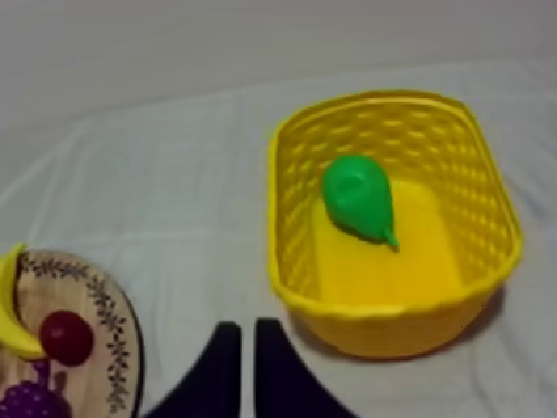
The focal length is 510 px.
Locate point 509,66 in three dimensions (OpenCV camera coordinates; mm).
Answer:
(304, -189, 604)

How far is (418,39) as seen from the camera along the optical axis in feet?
2.003

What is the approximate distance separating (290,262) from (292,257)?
1.5cm

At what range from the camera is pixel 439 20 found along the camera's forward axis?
0.590m

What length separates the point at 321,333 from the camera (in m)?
0.356

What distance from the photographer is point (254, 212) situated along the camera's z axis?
51.8 cm

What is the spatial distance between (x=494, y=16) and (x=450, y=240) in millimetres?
327

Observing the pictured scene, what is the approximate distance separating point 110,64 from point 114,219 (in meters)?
0.228

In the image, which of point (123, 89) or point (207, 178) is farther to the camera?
point (123, 89)

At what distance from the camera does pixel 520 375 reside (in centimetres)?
36.4

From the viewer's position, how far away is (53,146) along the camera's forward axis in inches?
25.66

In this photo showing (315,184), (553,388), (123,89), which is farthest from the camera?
(123,89)

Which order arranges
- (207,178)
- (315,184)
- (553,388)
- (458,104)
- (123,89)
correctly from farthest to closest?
1. (123,89)
2. (207,178)
3. (315,184)
4. (458,104)
5. (553,388)

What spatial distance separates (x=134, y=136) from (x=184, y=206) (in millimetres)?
152

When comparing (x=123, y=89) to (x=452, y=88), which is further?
(x=123, y=89)

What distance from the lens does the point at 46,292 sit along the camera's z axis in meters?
0.488

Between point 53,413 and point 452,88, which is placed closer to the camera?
point 53,413

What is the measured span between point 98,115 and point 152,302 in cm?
32.9

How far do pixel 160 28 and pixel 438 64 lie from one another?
0.360 meters

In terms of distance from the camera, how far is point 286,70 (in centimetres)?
64.2

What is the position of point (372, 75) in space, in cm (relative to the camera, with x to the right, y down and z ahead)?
(12.1, -17.2, 63.3)

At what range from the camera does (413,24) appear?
1.953 feet

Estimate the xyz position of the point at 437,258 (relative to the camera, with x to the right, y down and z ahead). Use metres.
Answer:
(0.144, 0.045, 0.447)
